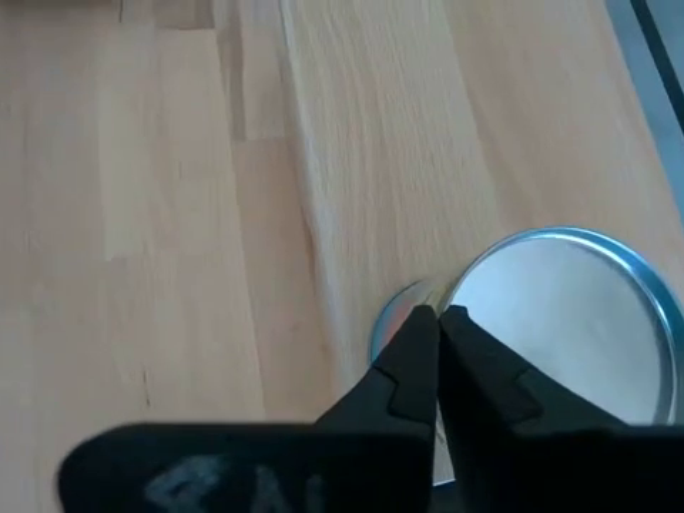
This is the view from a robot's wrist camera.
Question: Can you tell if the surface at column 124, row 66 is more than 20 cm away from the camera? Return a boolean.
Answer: True

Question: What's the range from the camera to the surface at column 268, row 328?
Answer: About 34.1 cm

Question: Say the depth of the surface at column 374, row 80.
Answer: About 23.3 cm

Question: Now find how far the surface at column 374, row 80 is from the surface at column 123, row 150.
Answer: About 22.4 cm

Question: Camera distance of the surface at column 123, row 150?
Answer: About 36.4 cm

